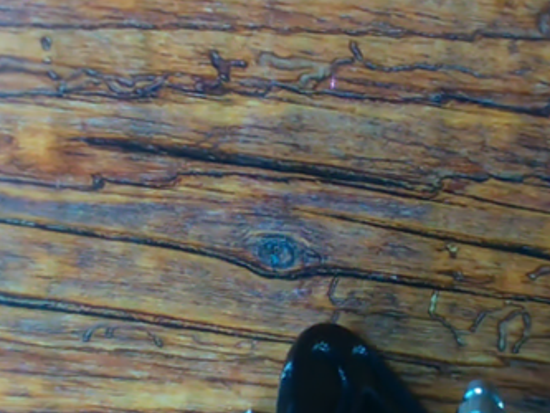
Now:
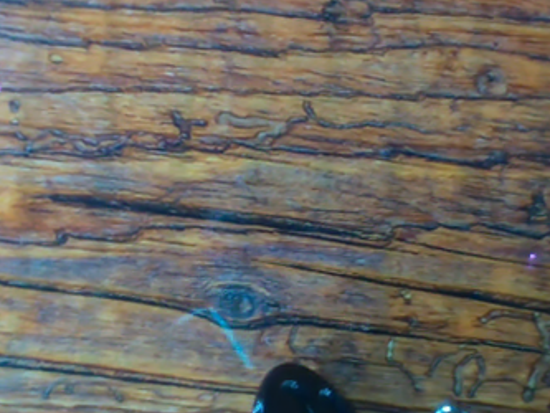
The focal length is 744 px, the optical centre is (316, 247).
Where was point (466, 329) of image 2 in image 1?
[513, 285]
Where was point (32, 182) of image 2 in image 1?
[66, 124]
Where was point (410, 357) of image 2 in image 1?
[453, 312]
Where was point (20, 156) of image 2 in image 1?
[53, 96]
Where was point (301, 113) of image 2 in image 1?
[347, 53]
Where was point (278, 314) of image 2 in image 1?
[318, 265]
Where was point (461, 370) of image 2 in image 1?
[506, 326]
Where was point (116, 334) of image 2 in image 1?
[155, 280]
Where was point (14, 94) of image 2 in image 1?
[45, 31]
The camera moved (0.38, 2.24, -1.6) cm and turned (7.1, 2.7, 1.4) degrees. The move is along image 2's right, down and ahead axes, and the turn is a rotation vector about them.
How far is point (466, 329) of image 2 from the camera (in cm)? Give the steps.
In image 1: (513, 285)
Lens distortion: small
With the camera's turn undone = (513, 285) rotated by (-7.1, -2.7, -1.4) degrees = (480, 373)
Parallax in y = 373 − 329 = 44 px
Pixels from centre = 373 − 247 = 126 px
Depth = (focal length × move down − pixels from centre × move ahead) / parallax = (744 × 2.24 − 126 × (-1.6)) / 44 = (1666.56 − (-201.6)) / 44 = 1868.16 / 44 = 42.5 cm
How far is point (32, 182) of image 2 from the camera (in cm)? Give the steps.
In image 1: (66, 124)
Lens distortion: small
With the camera's turn undone = (66, 124) rotated by (-7.1, -2.7, -1.4) degrees = (28, 223)
Parallax in y = 223 − 182 = 41 px
Pixels from centre = 223 − 247 = -24 px
Depth = (focal length × move down − pixels from centre × move ahead) / parallax = (744 × 2.24 − (-24) × (-1.6)) / 41 = (1666.56 − 38.4) / 41 = 1628.16 / 41 = 39.7 cm
